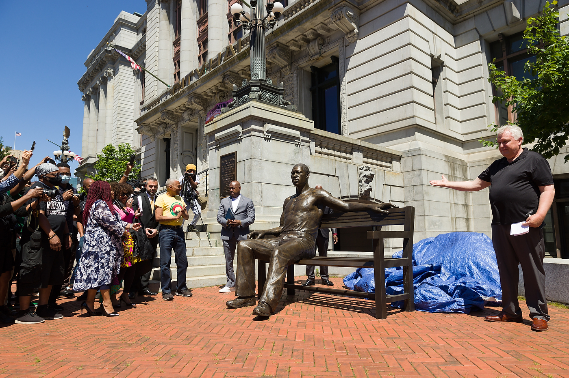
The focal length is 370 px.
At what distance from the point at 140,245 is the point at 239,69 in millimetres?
16613

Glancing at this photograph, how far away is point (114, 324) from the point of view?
472 cm

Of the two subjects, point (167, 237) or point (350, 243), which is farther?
point (350, 243)

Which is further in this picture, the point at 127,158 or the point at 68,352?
the point at 127,158

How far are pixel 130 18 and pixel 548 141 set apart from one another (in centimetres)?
4899

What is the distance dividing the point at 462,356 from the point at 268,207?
252 inches

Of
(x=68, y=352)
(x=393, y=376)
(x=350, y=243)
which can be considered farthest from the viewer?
(x=350, y=243)

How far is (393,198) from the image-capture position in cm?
1318

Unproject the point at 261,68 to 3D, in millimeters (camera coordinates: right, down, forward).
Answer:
(-639, -3306, 10164)

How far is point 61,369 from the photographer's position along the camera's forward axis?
3074mm

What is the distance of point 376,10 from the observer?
15523 millimetres

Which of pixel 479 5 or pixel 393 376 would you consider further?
pixel 479 5

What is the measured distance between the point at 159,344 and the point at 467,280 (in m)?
4.66

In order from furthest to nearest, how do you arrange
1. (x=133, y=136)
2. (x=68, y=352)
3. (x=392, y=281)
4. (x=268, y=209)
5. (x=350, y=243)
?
(x=133, y=136)
(x=350, y=243)
(x=268, y=209)
(x=392, y=281)
(x=68, y=352)

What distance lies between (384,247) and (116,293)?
9.79 meters

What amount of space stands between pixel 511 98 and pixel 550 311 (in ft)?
44.3

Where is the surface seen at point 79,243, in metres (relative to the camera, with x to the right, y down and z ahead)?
(-4.25, 1.12, 7.70)

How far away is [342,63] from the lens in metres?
16.5

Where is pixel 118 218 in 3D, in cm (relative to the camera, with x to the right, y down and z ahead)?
(-249, 44, 557)

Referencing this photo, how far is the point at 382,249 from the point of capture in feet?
16.0

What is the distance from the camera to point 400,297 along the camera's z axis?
16.8 ft

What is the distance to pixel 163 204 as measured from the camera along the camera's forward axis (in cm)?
669

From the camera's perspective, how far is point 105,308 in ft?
17.2
